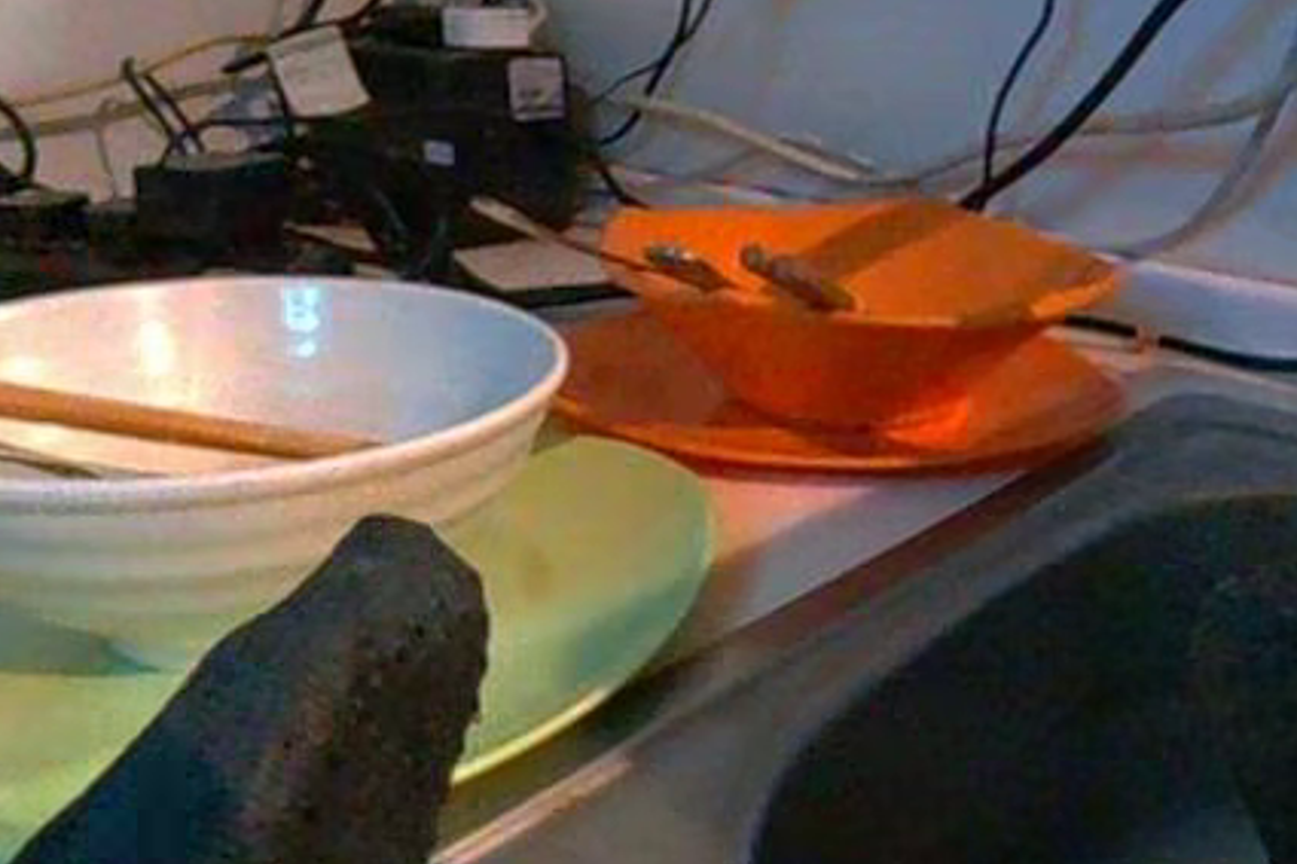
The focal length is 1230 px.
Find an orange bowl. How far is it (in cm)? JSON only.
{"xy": [950, 288], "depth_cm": 49.2}
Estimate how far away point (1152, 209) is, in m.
0.529
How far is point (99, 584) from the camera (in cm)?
22.6
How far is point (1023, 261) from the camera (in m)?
0.474
